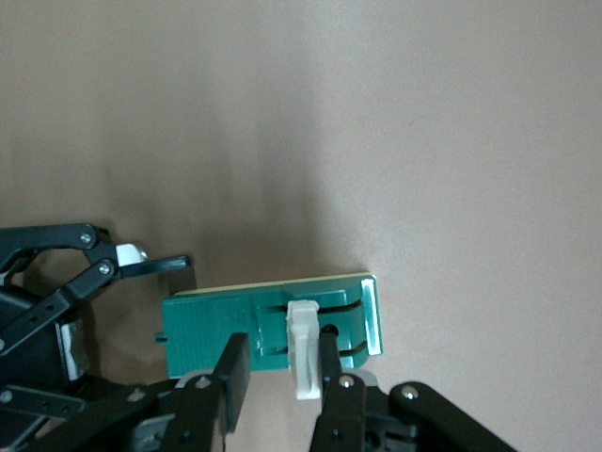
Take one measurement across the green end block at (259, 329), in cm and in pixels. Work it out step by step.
Physical span ≈ 12.2 cm
Opposite edges: (157, 339), (378, 318)
Apparent span = √((378 - 157)² + (339 - 318)²) = 222 px
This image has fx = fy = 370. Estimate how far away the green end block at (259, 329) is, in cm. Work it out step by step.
Distance from the camera = focal length · physical span / apparent span = 370 · 12.2 / 222 = 20.3 cm
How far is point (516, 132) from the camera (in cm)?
22.4
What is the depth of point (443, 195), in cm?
22.5
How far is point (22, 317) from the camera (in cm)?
18.3
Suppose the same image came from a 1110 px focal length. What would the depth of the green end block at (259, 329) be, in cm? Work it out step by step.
Distance from the camera = focal length · physical span / apparent span = 1110 · 12.2 / 222 = 61.0 cm
